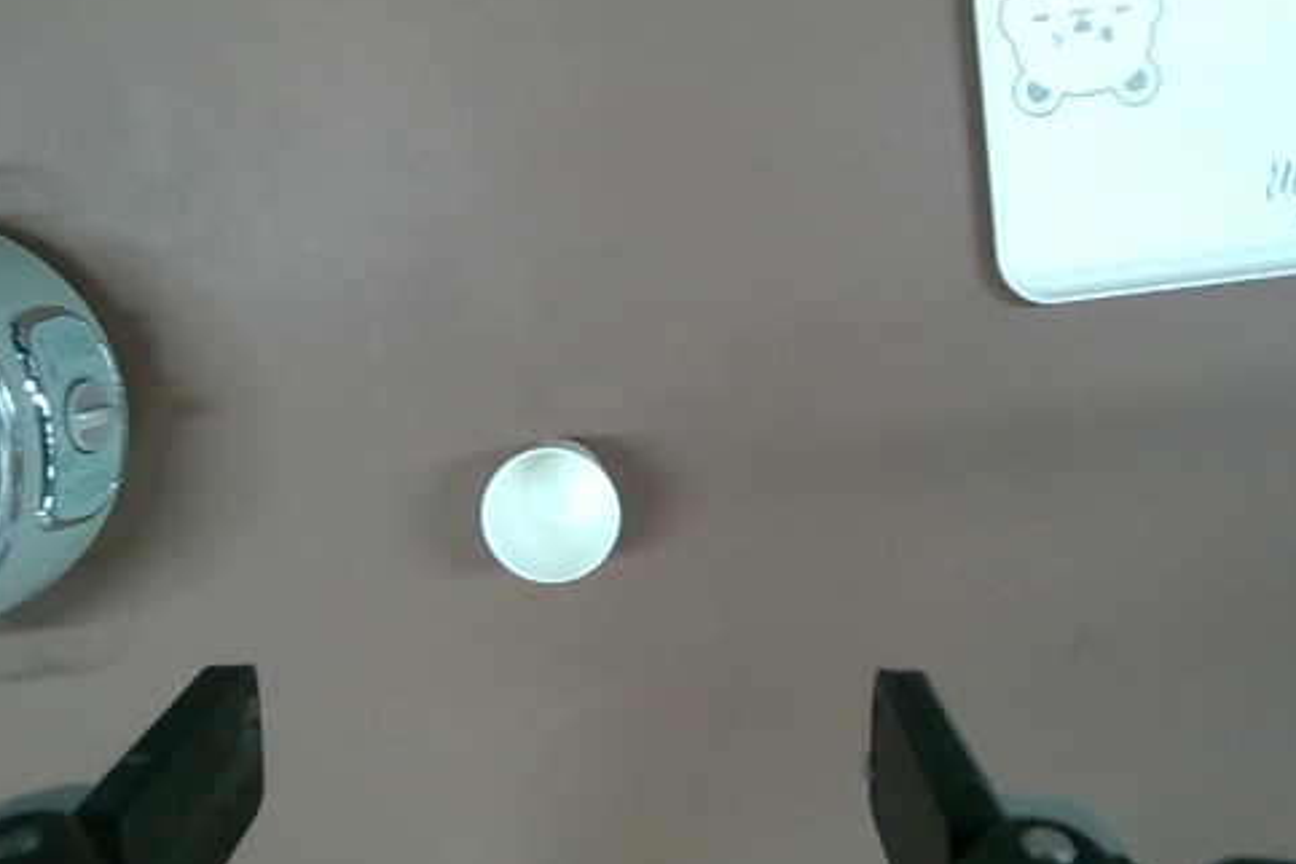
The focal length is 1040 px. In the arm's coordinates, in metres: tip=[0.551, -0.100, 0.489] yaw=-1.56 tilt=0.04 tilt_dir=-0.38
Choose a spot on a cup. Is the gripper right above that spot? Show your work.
Cup: pixel (548, 508)
Going straight down, the gripper lands at: (604, 393)
Gap right in the image ≈ -0.032 m
Gap up in the image ≈ -0.055 m
Image right, in the arm's axes = (cos(yaw), sin(yaw)) = (cos(-1.56), sin(-1.56)) = (0.011, -1.000)
Image up, in the arm's axes = (-sin(yaw), cos(yaw)) = (1.000, 0.011)
Move = gap right × image right + gap up × image up = -0.032 × (0.011, -1.000) + (-0.055) × (1.000, 0.011) = (-0.055, 0.031) m
Target = tip + move = (0.551, -0.100) + (-0.055, 0.031) = (0.496, -0.069) m
Distance to move = √((-0.055)² + 0.031²) = 0.063 m
Lined up (within 0.02 m)? 0.063 ≥ 0.02, so no
